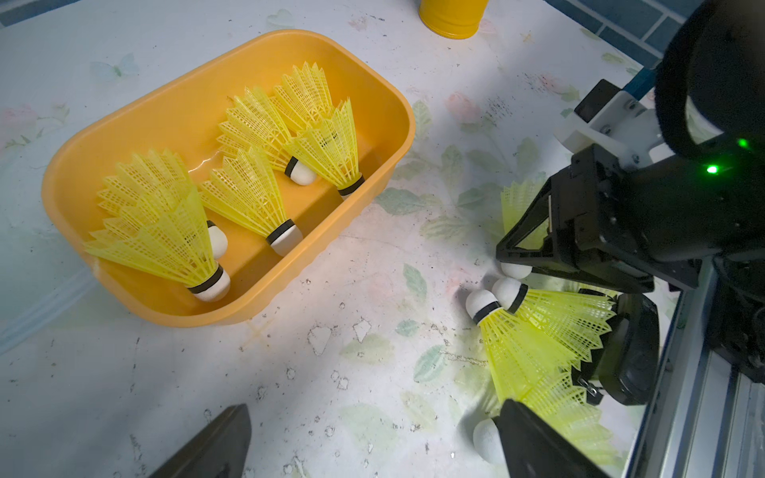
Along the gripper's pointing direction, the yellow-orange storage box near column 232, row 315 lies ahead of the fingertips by 6.4 centimeters.
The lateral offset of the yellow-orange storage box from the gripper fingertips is 8.3 centimeters left.
